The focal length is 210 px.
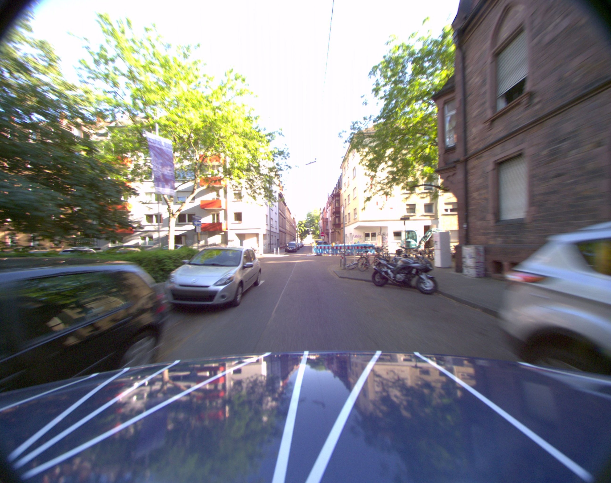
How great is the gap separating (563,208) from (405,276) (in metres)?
4.05

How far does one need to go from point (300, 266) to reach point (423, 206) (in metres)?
18.9

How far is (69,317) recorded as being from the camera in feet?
6.56

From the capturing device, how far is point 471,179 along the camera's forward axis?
27.2 ft

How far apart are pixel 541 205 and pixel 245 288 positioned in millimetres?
8381

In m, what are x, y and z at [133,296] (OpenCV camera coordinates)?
(-2.06, 0.62, 2.55)

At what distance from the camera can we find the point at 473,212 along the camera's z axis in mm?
8199

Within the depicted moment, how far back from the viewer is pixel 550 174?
220 inches

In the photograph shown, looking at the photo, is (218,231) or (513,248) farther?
(218,231)

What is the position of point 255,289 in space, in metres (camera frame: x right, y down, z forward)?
(-1.87, 1.69, 7.90)

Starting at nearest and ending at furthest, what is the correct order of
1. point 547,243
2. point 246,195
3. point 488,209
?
point 547,243, point 488,209, point 246,195

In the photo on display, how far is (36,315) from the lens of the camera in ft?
6.21

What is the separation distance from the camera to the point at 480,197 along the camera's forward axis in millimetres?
7829

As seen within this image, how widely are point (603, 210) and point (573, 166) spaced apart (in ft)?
4.01

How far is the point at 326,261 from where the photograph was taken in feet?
55.4

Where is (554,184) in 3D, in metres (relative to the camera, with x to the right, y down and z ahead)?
(6.34, -1.51, 5.49)

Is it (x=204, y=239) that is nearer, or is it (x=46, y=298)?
(x=46, y=298)

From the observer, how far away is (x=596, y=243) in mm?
4730

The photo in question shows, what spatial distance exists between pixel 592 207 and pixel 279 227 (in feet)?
129

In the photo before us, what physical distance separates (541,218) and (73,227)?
662 inches

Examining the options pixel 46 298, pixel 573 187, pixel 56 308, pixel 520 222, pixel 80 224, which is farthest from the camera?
pixel 80 224

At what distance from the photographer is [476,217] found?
8.05 m

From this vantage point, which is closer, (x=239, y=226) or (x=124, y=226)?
(x=124, y=226)
